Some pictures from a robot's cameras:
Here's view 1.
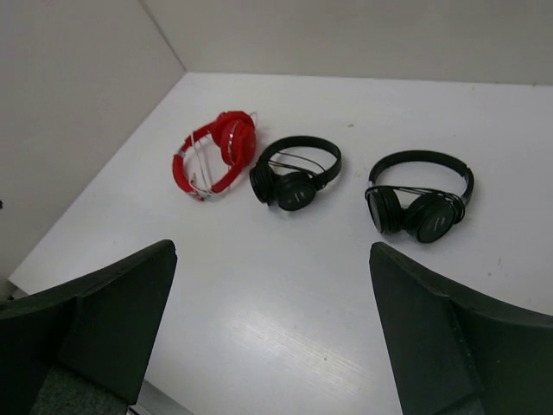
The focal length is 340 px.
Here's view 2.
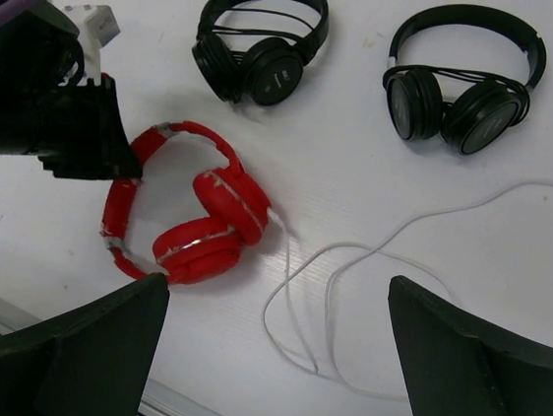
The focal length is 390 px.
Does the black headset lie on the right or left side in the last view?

right

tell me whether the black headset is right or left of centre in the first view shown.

right

